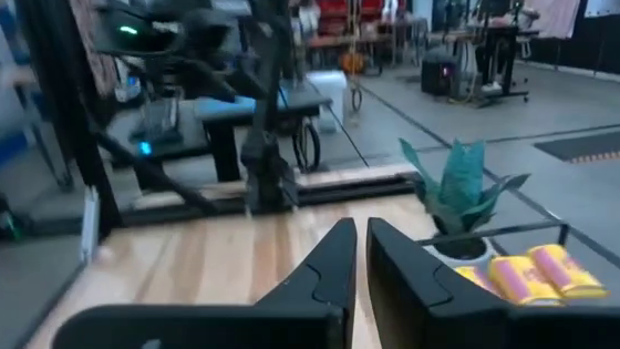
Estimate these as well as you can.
* **farther from camera (point (134, 266) vs point (40, 161)):** point (40, 161)
* **camera range to point (616, 226) (cm):** 238
* **point (619, 43) distance from viewpoint (cm):** 509
* **point (598, 263) minus point (190, 273) depth (cm):** 142
* **Distance (point (134, 266), point (190, 273)) (cm):** 12
* **Euclidean point (619, 43)–point (555, 99) (cm):** 140
* **depth reading for point (555, 99) (cm):** 495
